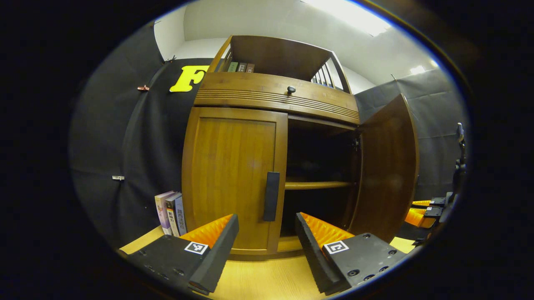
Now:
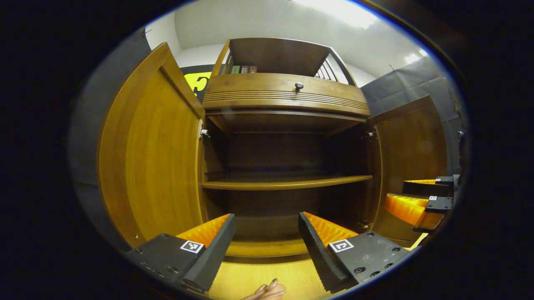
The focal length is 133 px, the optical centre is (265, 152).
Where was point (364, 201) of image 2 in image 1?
[345, 207]
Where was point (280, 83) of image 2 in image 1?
[273, 86]
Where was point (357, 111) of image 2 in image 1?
[346, 119]
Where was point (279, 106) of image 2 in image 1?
[269, 109]
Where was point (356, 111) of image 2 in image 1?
[345, 119]
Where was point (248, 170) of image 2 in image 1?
hidden
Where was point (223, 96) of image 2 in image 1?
[216, 93]
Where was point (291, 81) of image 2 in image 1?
[285, 84]
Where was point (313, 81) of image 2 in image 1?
[307, 85]
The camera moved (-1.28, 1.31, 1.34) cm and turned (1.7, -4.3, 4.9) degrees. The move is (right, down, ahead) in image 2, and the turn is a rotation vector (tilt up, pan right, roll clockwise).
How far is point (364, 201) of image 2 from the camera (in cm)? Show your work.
Match in image 1: (345, 207)
Lens distortion: too large to triangulate
Estimated depth ≈ 37.0 cm
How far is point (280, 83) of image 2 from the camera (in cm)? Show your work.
Match in image 1: (273, 86)
Lens distortion: too large to triangulate
Estimated depth ≈ 36.0 cm
